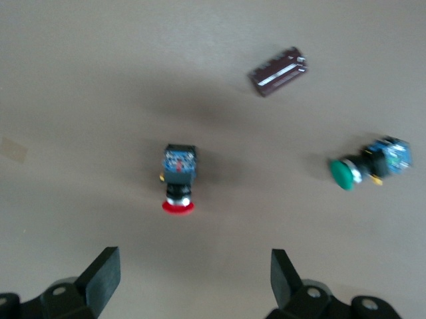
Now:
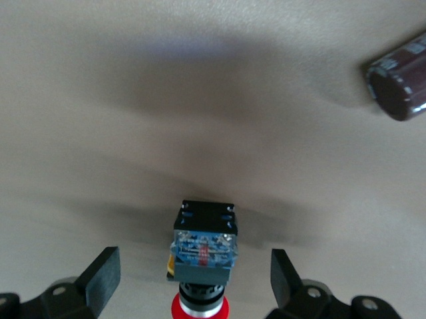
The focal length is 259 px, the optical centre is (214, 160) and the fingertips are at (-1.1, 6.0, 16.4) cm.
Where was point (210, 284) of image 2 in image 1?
[182, 184]
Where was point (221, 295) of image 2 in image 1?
[189, 194]
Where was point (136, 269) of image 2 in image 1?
[142, 189]
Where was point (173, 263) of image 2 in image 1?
[163, 173]
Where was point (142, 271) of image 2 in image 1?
[145, 190]
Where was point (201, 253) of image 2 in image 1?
[177, 165]
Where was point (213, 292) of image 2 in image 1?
[184, 188]
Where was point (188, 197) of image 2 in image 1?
[171, 142]
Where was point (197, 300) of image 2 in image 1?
[176, 194]
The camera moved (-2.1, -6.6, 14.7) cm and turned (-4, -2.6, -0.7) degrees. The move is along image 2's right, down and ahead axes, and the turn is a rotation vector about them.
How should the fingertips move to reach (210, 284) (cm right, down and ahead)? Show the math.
Same point in image 1: (182, 184)
Lens distortion: small
With the camera's turn undone = (182, 184) rotated by (4, 2.6, 0.7) degrees = (194, 165)
Shift in y = 165 - 284 = -119 px
Pixels from centre = 165 - 160 = 5 px
Depth = (focal length * move down - pixels from centre * move ahead) / shift = (259 * (-6.6) - 5 * 14.7) / (-119) = (-1709.4 - 73.5) / (-119) = -1782.9 / (-119) = 15.0 cm
Right of the camera = (x - centre x) * depth / focal length = (210 - 214) * 15.0 / 259 = -0.2 cm
Down from the camera = (y - centre y) * depth / focal length = (284 - 160) * 15.0 / 259 = 7.2 cm
From the fingertips = (right, down, depth) - fingertips = (-0.2, 7.2, 15.0) - (-1.1, 6.0, 16.4) = (0.9, 1.2, -1.4) cm
Would closing now pinch that exact spot? maybe
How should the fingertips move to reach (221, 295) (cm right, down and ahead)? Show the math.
Same point in image 1: (189, 194)
Lens distortion: small
With the camera's turn undone = (189, 194) rotated by (4, 2.6, 0.7) degrees = (201, 175)
Shift in y = 175 - 295 = -120 px
Pixels from centre = 175 - 160 = 15 px
Depth = (focal length * move down - pixels from centre * move ahead) / shift = (259 * (-6.6) - 15 * 14.7) / (-120) = (-1709.4 - 220.5) / (-120) = -1929.9 / (-120) = 16.1 cm
Right of the camera = (x - centre x) * depth / focal length = (221 - 214) * 16.1 / 259 = 0.4 cm
Down from the camera = (y - centre y) * depth / focal length = (295 - 160) * 16.1 / 259 = 8.4 cm
From the fingertips = (right, down, depth) - fingertips = (0.4, 8.4, 16.1) - (-1.1, 6.0, 16.4) = (1.5, 2.4, -0.3) cm
Would closing now pinch that exact spot? no
